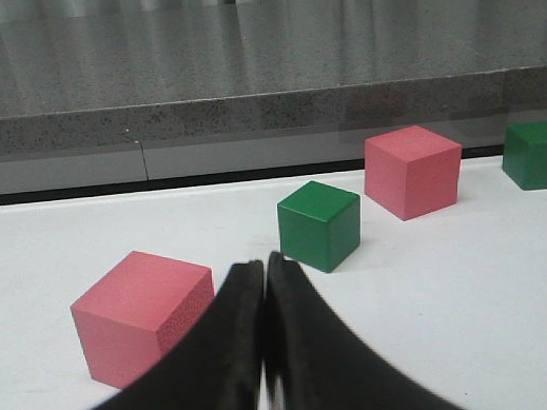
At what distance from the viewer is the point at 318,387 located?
0.227 ft

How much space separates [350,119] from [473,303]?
0.23 m

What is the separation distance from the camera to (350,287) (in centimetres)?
39.7

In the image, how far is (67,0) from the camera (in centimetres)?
100.1

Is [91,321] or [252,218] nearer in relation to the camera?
[91,321]

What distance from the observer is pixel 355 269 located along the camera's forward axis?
41.3 cm

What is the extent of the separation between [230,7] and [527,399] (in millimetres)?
902

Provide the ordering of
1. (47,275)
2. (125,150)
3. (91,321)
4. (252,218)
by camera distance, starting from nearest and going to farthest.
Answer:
1. (91,321)
2. (47,275)
3. (252,218)
4. (125,150)

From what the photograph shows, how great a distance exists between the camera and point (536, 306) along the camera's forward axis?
365 millimetres

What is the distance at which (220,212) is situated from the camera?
50.3 cm

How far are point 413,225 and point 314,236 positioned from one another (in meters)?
0.11

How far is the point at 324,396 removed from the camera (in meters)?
0.07

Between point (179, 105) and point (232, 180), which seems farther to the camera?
point (232, 180)

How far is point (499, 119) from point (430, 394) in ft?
1.73

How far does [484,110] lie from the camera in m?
0.53

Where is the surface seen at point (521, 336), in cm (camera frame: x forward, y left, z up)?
(34.3, -15.9, -8.4)

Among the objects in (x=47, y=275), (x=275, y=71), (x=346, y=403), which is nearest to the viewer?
(x=346, y=403)

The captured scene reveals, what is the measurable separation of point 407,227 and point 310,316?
38.4cm

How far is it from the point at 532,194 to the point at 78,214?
1.437ft

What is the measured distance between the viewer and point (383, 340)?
1.143 feet

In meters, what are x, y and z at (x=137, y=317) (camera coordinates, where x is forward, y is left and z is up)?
(0.292, 0.076, -0.063)

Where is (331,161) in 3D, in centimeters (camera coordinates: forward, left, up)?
(55.5, -6.2, 4.7)

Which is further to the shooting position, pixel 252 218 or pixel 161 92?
pixel 161 92
